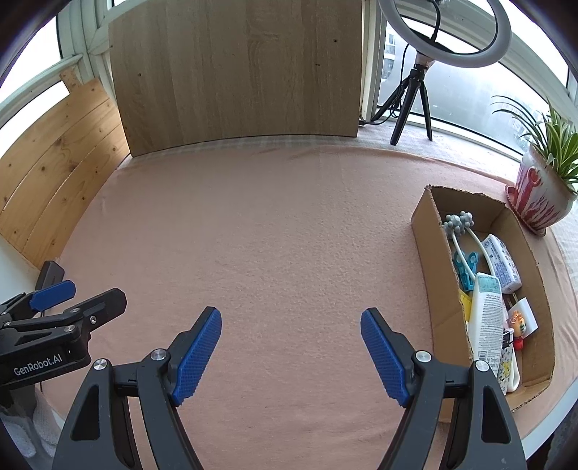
Query: Estimate how far from the lens the cardboard box seen at (430, 253) is. I need it in cm. Answer in JSON.
Result: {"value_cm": 20.6}
Query: So how far is the black tripod seen at (412, 89) from the cardboard box seen at (430, 253) in cm? Answer in JSON.
Result: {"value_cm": 34.6}
Query: Quick one: depth of the pink felt cloth seen at (275, 246) in cm? Answer in JSON.
Result: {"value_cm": 25.9}
Query: Distance from camera to the black tripod seen at (412, 89) minus distance to the surface at (339, 239): what is it in cm? Answer in JSON.
Result: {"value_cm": 4.8}
Query: Estimate how far the wooden board seen at (238, 72) lies from the pink felt cloth seen at (275, 246) in the physical scene. I need it in cm. Answer in JSON.
Result: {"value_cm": 33.6}
Query: Need to know the nearer one: the surface at (353, 179) or the surface at (111, 346). Answer in JSON.
Result: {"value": "surface at (111, 346)"}
Query: Between the surface at (152, 362) and the surface at (180, 94), which is nearer the lens? Answer in JSON.
Result: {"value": "surface at (152, 362)"}
